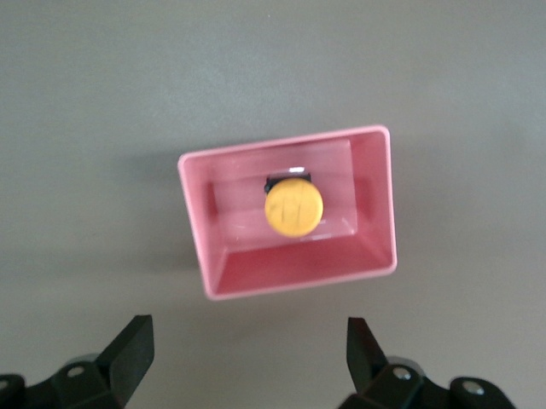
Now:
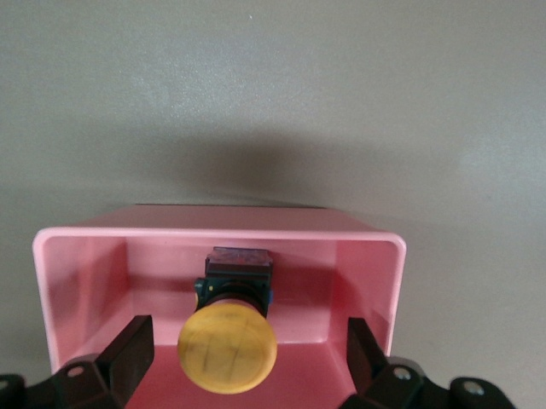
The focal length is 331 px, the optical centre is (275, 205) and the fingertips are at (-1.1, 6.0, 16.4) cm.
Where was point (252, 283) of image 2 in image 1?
[300, 176]
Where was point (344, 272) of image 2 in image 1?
[359, 174]
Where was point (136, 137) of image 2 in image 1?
[208, 108]
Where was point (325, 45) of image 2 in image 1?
[320, 24]
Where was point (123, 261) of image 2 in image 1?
[212, 193]
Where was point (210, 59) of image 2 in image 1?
[247, 48]
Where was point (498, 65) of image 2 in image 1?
[443, 13]
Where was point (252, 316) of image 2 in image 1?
[304, 182]
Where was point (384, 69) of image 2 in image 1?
[363, 32]
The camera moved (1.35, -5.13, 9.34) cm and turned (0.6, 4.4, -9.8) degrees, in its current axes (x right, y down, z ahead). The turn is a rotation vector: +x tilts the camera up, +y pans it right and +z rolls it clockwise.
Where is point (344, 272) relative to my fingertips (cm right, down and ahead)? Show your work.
In image 1: (359, 174)
Lens distortion: small
With the camera's turn undone = (359, 174) rotated by (-0.6, -4.4, 9.8) degrees = (336, 190)
Shift in y = 190 − 272 = -82 px
Pixels from centre = 190 − 205 = -15 px
Depth = (focal length × move down − pixels from centre × move ahead) ÷ shift = (331 × (-5.13) − (-15) × 9.34) ÷ (-82) = (-1698.03 − (-140.1)) ÷ (-82) = -1557.93 ÷ (-82) = 19.0 cm
Right of the camera = (x − centre x) × depth ÷ focal length = (344 − 275) × 19.0 ÷ 331 = 4.0 cm
Down from the camera = (y − centre y) × depth ÷ focal length = (272 − 205) × 19.0 ÷ 331 = 3.8 cm
From the fingertips = (right, down, depth) − fingertips = (4.0, 3.8, 19.0) − (-1.1, 6.0, 16.4) = (5.1, -2.2, 2.6) cm
If I closed now, would that point be between the fingertips? no
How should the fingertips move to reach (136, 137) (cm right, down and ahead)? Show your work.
In image 1: (208, 108)
Lens distortion: small
With the camera's turn undone = (208, 108) rotated by (-0.6, -4.4, 9.8) degrees = (199, 98)
Shift in x = 199 − 136 = 63 px
Pixels from centre = 199 − 275 = -76 px
Depth = (focal length × move right − pixels from centre × move ahead) ÷ shift = (331 × 1.35 − (-76) × 9.34) ÷ 63 = (446.85 − (-709.84)) ÷ 63 = 1156.69 ÷ 63 = 18.4 cm
Right of the camera = (x − centre x) × depth ÷ focal length = (136 − 275) × 18.4 ÷ 331 = -7.7 cm
Down from the camera = (y − centre y) × depth ÷ focal length = (137 − 205) × 18.4 ÷ 331 = -3.8 cm
From the fingertips = (right, down, depth) − fingertips = (-7.7, -3.8, 18.4) − (-1.1, 6.0, 16.4) = (-6.6, -9.8, 2.0) cm
If I closed now, would that point be between the fingertips? no
